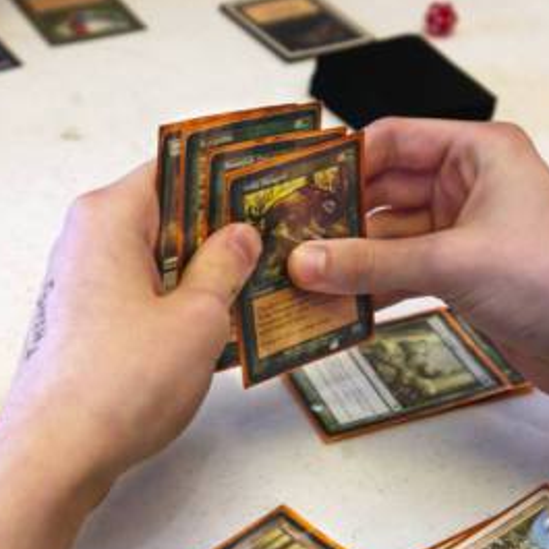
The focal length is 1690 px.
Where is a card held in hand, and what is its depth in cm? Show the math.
Position in the image: (282, 228)
Opposite edges: (282, 371), (311, 148)
Apparent span = √((311 − 282)² + (371 − 148)²) = 225 px
Physical span ≈ 8.3 cm
Depth = focal length × physical span / apparent span = 1690 × 8.3 / 225 = 62.3 cm
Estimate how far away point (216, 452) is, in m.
0.630
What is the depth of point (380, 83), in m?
0.808
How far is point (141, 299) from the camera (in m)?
0.567
